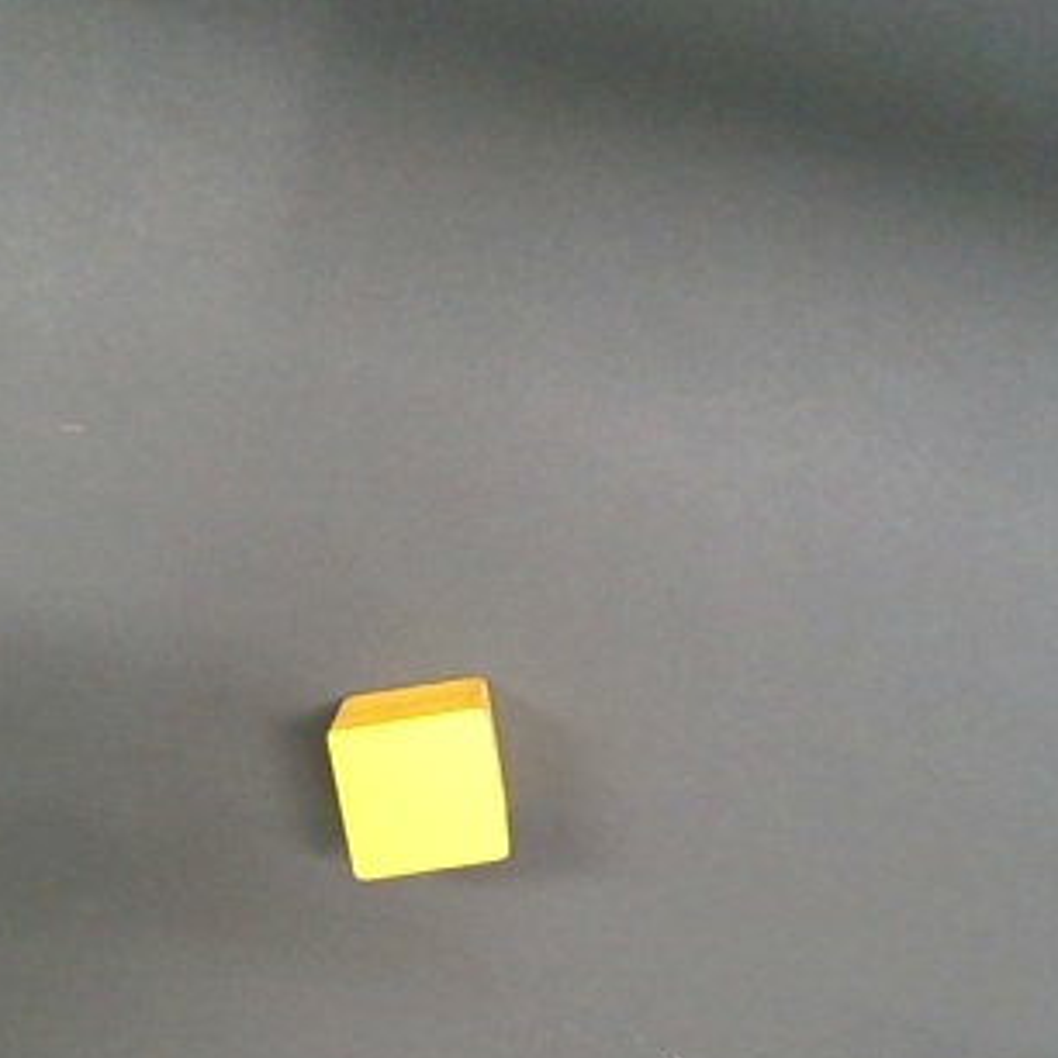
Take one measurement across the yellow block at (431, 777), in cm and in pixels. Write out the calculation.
Actual size ≈ 5.0 cm
Edges: (340, 792), (500, 766)
Size in pixels = sqrt((500 - 340)^2 + (792 - 766)^2) = 162 px
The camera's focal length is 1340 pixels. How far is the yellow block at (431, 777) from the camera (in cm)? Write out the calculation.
Distance from the camera = focal length * actual size / size in pixels = 1340 * 5.0 / 162 = 41.4 cm
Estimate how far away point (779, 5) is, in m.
0.413
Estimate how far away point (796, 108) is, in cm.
41.9
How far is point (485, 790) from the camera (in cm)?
41.7
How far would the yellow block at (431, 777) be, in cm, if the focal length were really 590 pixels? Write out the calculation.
Distance from the camera = focal length * actual size / size in pixels = 590 * 5.0 / 162 = 18.2 cm
